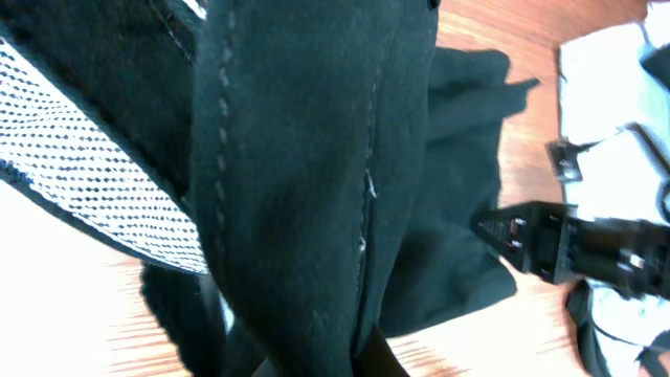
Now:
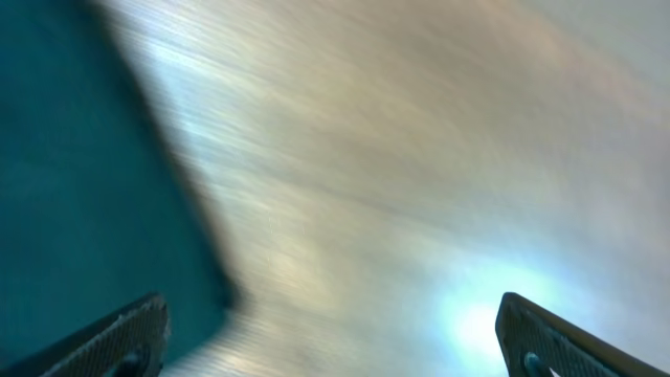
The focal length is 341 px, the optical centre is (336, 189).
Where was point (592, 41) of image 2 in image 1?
out of view
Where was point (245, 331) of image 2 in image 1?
out of view
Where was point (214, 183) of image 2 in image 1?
out of view
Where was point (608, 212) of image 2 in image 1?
out of view
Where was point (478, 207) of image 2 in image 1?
out of view
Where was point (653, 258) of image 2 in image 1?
out of view
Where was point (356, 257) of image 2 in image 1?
out of view
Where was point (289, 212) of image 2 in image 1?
out of view
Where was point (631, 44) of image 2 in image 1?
out of view
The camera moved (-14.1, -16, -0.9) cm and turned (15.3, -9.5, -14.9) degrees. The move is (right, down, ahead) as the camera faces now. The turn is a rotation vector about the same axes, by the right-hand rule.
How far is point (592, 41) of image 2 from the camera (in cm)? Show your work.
Match in image 1: out of view, so can't triangulate
Depth by eye ≈ 34.5 cm
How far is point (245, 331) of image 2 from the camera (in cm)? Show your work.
Match in image 1: out of view, so can't triangulate
Depth by eye ≈ 23.0 cm
